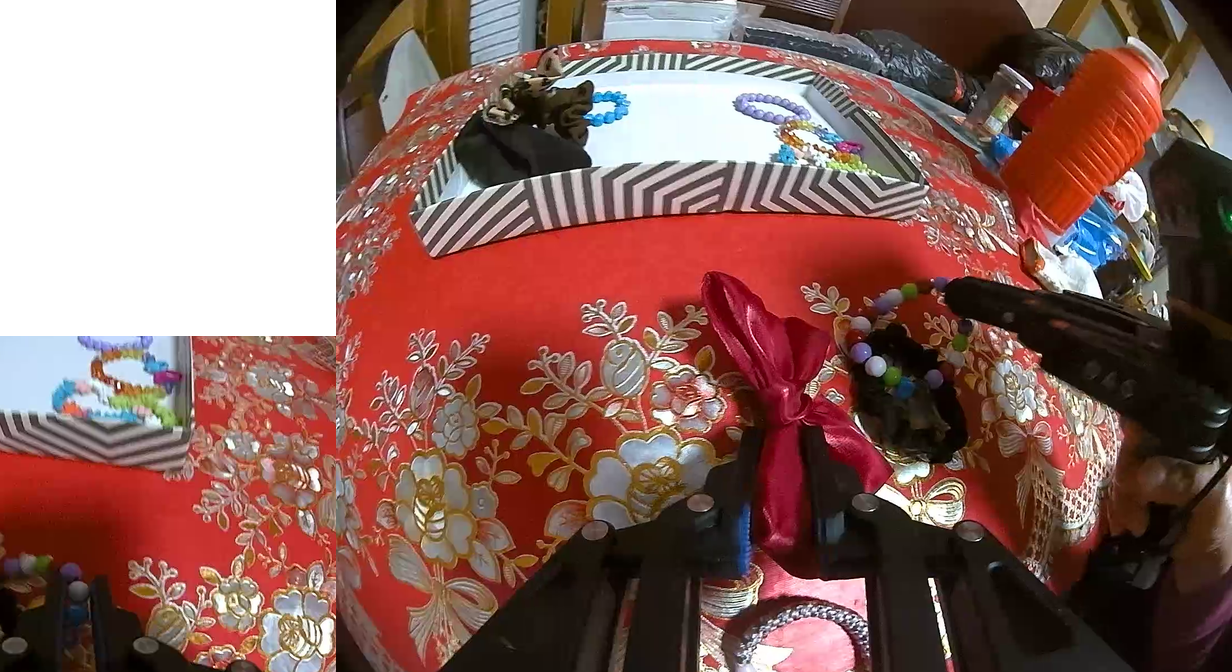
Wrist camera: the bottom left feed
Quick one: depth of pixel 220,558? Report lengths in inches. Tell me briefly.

The range from the camera to pixel 220,558 is 6 inches.

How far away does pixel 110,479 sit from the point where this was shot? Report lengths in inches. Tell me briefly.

From the viewpoint of this photo, pixel 110,479 is 7 inches away.

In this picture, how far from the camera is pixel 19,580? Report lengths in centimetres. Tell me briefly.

Measured from the camera, pixel 19,580 is 14 centimetres away.

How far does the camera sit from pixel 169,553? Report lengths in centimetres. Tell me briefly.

Pixel 169,553 lies at roughly 16 centimetres from the camera.

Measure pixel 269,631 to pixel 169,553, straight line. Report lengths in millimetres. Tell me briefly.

Between pixel 269,631 and pixel 169,553, the distance is 67 millimetres.

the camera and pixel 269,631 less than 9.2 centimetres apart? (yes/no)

no

